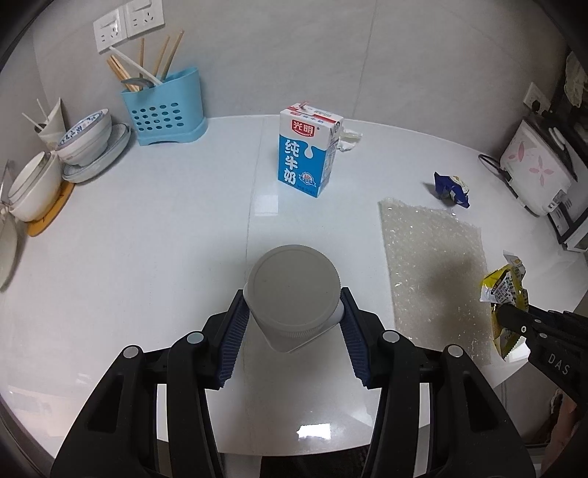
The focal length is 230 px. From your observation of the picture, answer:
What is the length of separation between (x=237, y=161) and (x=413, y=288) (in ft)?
1.012

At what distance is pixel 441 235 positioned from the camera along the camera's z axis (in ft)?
0.915

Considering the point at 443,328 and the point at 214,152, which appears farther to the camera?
the point at 214,152

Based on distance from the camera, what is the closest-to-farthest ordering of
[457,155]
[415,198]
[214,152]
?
[415,198], [214,152], [457,155]

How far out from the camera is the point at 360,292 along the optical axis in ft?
0.756

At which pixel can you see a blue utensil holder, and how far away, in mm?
[164,107], 298 mm

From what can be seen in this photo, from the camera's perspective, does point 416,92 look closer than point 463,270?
No

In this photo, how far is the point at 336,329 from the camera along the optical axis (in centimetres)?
20.8

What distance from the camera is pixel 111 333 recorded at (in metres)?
0.182

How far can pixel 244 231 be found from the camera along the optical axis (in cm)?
26.5

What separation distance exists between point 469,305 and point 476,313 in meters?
0.017

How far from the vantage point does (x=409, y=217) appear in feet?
0.958

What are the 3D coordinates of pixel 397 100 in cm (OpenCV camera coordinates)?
(22.9, -30.7, 38.5)

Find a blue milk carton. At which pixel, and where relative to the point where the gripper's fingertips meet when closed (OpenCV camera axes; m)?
[309, 154], offset (0.021, -0.137, 0.123)

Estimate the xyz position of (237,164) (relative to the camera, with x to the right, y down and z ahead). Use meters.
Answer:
(-0.084, -0.120, 0.331)

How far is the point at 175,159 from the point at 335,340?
1.213 ft

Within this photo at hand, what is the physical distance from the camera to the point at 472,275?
24.5 centimetres

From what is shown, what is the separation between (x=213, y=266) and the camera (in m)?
0.238

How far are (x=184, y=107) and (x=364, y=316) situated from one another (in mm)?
408

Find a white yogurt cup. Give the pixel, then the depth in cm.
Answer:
[292, 291], 8.2 cm
